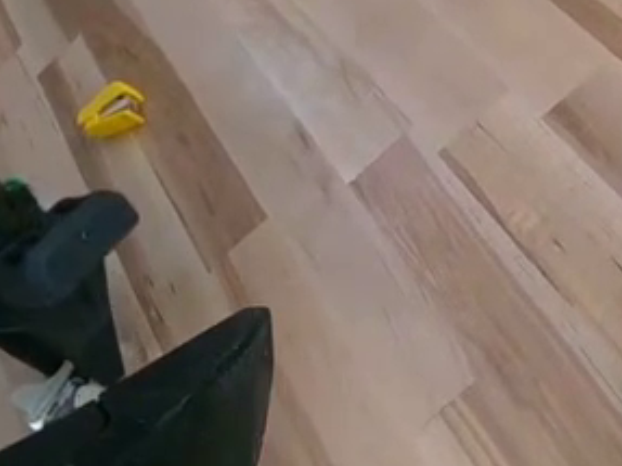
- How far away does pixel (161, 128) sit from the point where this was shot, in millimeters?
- I'd estimate 437 millimeters.
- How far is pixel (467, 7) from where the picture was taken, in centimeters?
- Maybe 35.0 centimeters.
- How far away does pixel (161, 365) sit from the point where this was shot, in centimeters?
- 8.7 centimeters, roughly.
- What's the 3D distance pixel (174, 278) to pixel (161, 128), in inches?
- approx 3.9 inches
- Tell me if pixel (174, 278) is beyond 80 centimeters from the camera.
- No
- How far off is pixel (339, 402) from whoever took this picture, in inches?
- Somewhere near 12.6 inches.
